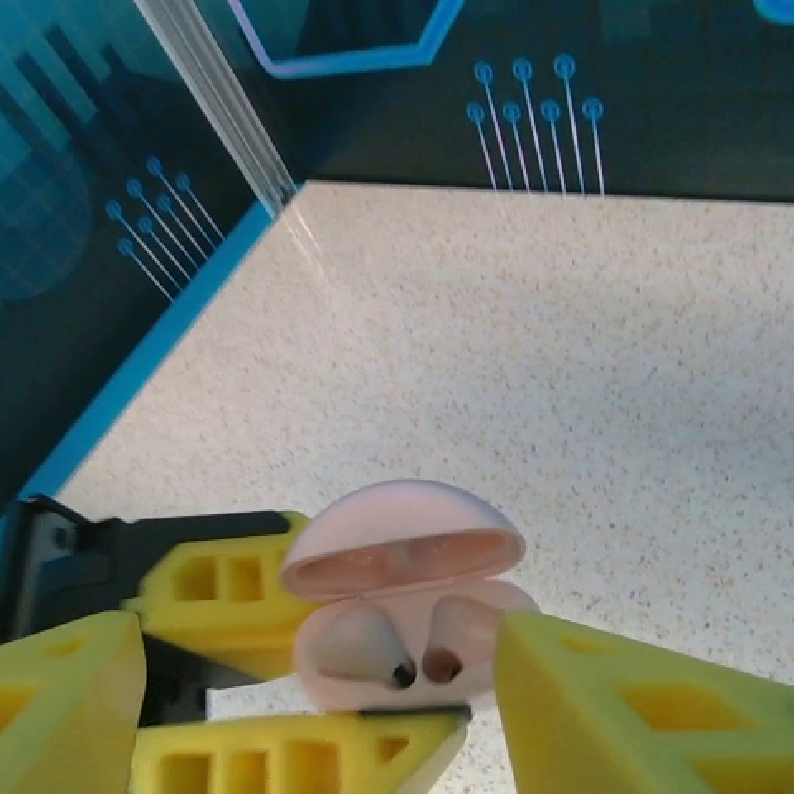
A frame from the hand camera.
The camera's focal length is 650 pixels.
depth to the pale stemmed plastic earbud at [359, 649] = 12.3 centimeters
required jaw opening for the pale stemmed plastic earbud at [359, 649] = 1.6 centimeters
